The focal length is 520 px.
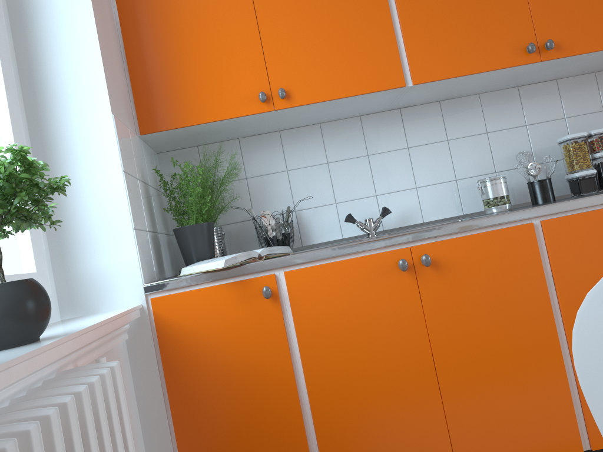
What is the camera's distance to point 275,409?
1624 mm

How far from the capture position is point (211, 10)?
2.01 m

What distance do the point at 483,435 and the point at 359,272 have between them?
64cm

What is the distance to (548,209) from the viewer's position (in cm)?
169

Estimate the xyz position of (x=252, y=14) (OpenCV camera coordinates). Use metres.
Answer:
(-0.13, -0.79, 2.01)

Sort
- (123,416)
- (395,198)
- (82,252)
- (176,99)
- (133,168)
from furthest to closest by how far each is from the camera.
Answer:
1. (395,198)
2. (176,99)
3. (133,168)
4. (82,252)
5. (123,416)

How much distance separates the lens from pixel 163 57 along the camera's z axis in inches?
78.4

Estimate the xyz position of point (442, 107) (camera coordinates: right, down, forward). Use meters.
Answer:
(0.72, -0.51, 2.39)

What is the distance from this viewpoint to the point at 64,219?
1634 millimetres

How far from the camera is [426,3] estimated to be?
204cm

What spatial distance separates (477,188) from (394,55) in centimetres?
75

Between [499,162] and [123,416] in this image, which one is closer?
[123,416]

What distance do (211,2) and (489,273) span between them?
1421 mm

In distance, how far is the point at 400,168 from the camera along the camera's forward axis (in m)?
2.36

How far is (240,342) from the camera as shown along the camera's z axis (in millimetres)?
1632

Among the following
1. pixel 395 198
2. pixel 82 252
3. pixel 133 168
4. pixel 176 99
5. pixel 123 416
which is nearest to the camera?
pixel 123 416

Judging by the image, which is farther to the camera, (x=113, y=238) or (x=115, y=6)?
(x=115, y=6)

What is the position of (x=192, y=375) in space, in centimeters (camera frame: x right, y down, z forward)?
(-29, 48, 162)

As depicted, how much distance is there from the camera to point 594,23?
206 centimetres

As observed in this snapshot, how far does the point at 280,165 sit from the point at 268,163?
0.05m

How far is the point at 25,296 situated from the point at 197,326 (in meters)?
0.70

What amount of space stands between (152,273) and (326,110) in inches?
38.2

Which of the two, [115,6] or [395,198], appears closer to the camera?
[115,6]
